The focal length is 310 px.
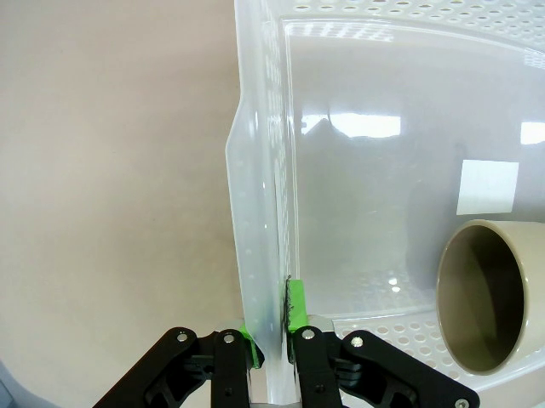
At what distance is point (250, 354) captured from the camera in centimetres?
10.2

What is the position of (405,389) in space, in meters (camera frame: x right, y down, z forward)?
(0.039, 0.053, 0.074)

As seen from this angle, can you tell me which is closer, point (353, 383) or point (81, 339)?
point (353, 383)

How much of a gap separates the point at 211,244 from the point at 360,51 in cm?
14.8

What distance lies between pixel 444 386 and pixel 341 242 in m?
0.12

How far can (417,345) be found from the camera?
0.596 ft

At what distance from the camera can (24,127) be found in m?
0.18

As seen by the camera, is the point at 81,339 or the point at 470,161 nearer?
the point at 470,161

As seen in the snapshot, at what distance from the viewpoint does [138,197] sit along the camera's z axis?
19.4cm

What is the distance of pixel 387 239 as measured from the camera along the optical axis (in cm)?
17.8

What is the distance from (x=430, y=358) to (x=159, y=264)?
20.1 centimetres

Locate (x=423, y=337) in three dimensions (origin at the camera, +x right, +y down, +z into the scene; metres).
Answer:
(0.106, 0.090, 0.184)

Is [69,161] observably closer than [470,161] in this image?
No

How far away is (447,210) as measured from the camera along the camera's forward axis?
171 mm

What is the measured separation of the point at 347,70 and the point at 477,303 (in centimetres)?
16.3

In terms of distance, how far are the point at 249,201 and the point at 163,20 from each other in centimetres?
14.0

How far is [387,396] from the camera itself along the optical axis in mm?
80

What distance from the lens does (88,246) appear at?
212 millimetres

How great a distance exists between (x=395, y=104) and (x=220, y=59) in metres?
0.10

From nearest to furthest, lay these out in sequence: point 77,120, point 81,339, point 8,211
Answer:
point 77,120
point 8,211
point 81,339

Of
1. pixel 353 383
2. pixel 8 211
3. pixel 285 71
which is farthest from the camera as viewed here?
pixel 8 211

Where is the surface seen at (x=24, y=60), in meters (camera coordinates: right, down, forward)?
(-0.198, -0.118, 0.167)

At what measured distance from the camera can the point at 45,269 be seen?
0.23 metres
